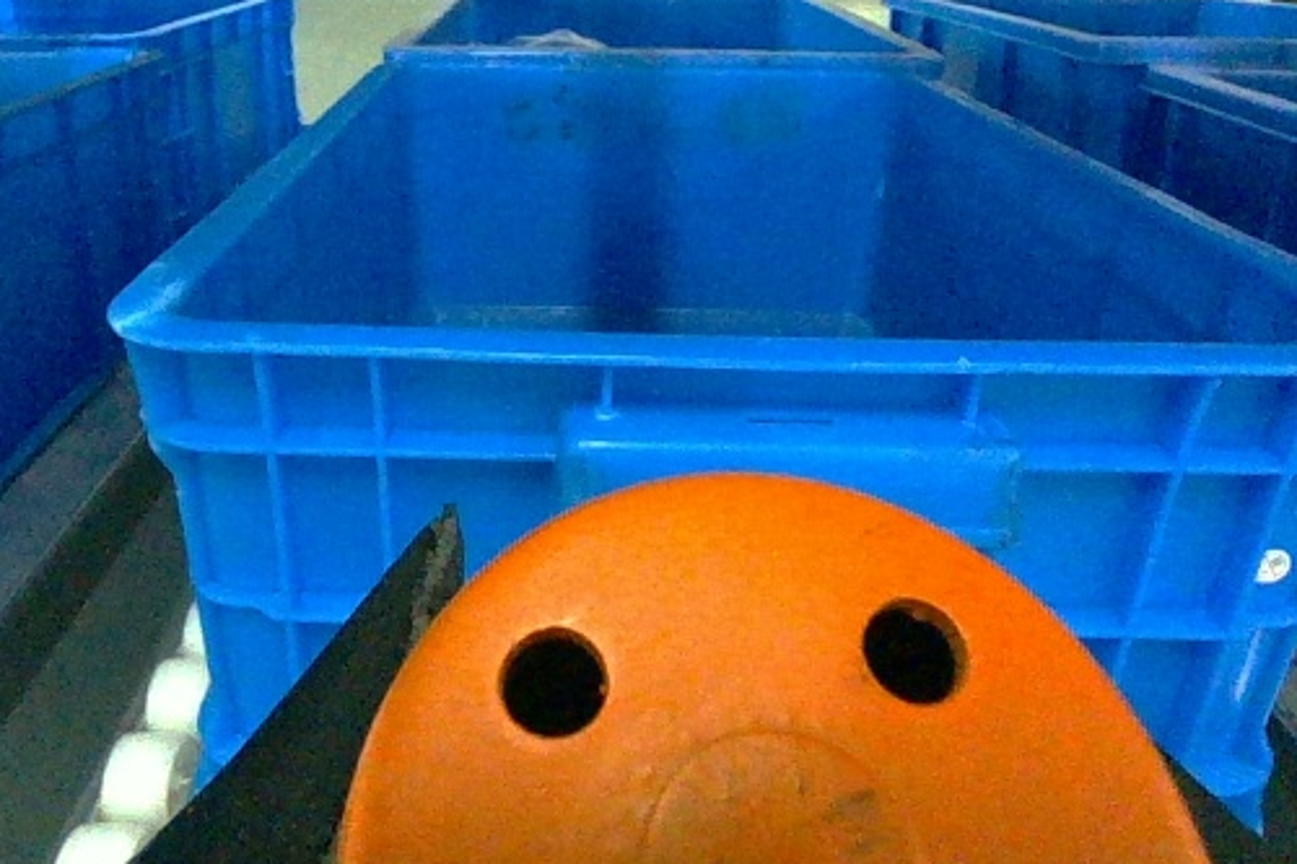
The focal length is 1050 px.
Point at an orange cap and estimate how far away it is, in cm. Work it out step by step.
Position in the image: (766, 714)
Edge pixels: (387, 695), (1121, 695)
Size in the image = 1121 − 387 = 734 px
True size ≈ 4.8 cm
Distance = focal length × true size / size in the image = 1050 × 4.8 / 734 = 6.9 cm
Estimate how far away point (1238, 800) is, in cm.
29.1
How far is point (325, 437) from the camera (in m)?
0.244
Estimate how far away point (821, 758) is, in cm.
6.4
